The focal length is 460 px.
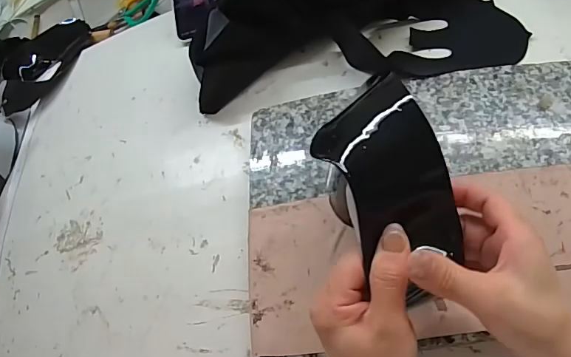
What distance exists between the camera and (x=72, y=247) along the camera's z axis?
22.59 inches

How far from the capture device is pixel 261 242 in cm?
44.0

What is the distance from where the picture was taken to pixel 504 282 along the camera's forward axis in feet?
0.744

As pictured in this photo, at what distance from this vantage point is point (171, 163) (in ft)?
1.856

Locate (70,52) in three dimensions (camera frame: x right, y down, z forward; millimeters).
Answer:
(-425, -259, 801)

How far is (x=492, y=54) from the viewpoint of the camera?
1.570 feet

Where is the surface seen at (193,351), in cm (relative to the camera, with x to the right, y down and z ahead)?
(-10.1, 17.2, 44.2)

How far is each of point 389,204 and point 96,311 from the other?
1.348 ft

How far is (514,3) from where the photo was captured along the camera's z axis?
508 mm

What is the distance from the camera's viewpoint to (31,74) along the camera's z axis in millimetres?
820

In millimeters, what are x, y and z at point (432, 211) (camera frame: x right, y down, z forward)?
(89, 19, 267)

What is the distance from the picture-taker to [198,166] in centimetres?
54.7

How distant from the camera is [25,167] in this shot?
696mm
